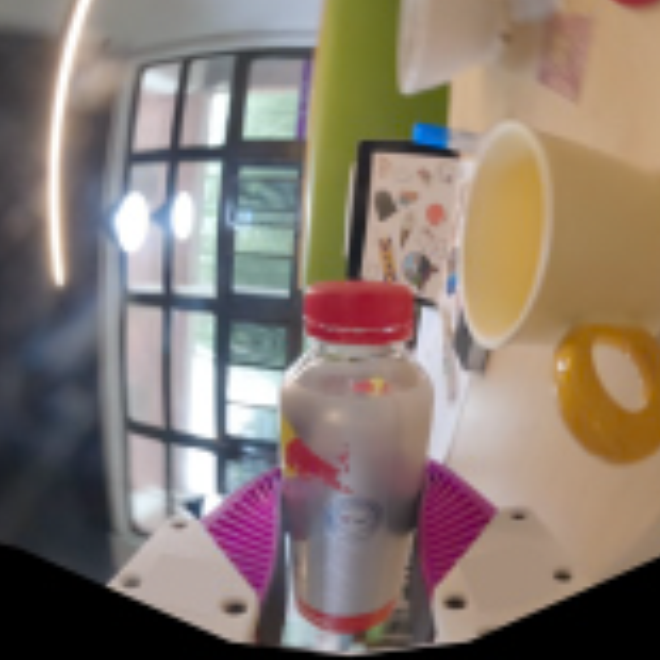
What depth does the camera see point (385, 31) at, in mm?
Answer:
833 mm
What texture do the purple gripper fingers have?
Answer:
They are ribbed with many thin parallel ridges.
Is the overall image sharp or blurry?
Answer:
Blurry
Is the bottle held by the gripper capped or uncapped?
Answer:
Capped
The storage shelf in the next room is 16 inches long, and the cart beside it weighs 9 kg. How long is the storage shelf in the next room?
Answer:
16 inches
